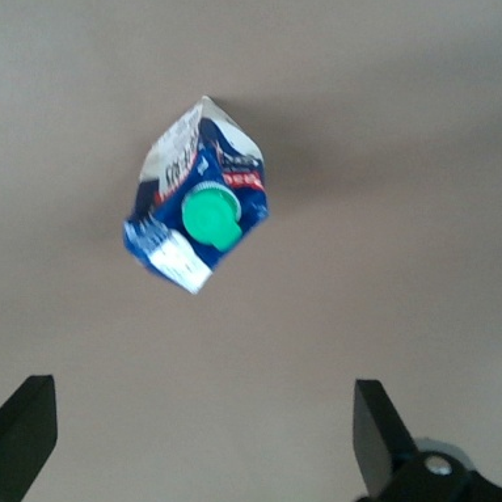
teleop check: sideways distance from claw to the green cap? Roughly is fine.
7 millimetres left.
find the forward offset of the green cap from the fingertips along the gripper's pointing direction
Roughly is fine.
Roughly 132 millimetres.
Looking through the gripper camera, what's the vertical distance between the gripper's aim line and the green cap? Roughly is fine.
46 millimetres up.
